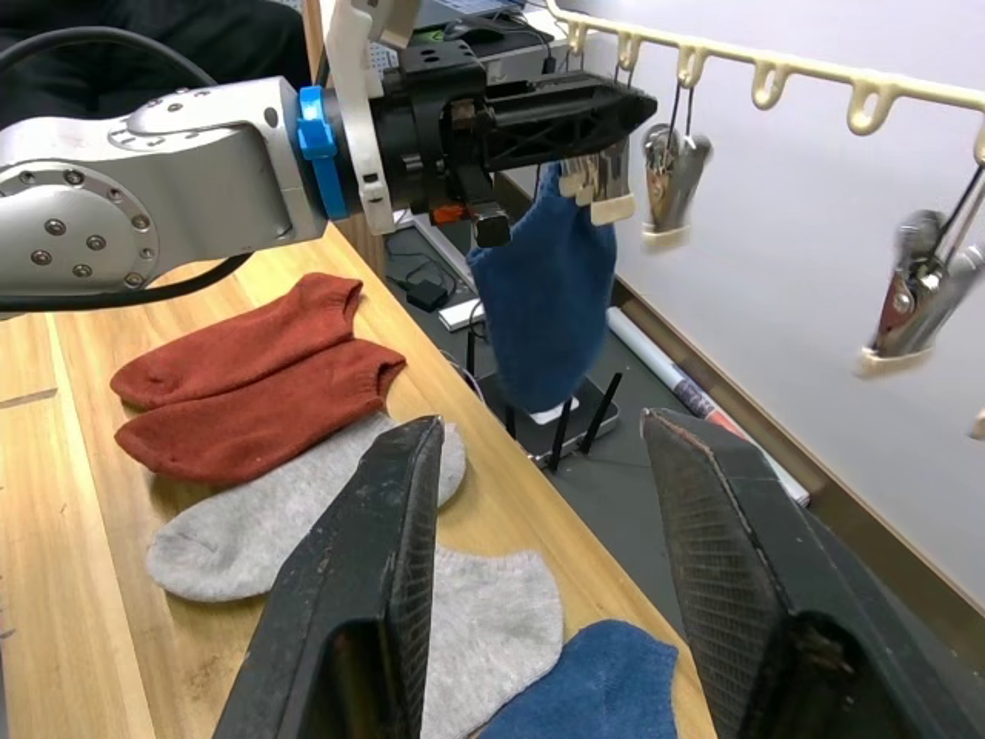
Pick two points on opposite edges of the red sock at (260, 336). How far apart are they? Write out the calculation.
Physical span ≈ 19.1 cm
Endpoints: (123, 399), (359, 292)
Span in the image = √((359 − 123)² + (399 − 292)²) = 259 px
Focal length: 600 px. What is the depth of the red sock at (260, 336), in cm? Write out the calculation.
Depth = focal length × physical span ÷ span in the image = 600 × 19.1 ÷ 259 = 44.2 cm
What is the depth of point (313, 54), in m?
0.496
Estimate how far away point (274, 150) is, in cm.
22.4
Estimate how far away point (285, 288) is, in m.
0.518
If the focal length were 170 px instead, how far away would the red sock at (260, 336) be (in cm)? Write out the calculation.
Depth = focal length × physical span ÷ span in the image = 170 × 19.1 ÷ 259 = 12.5 cm
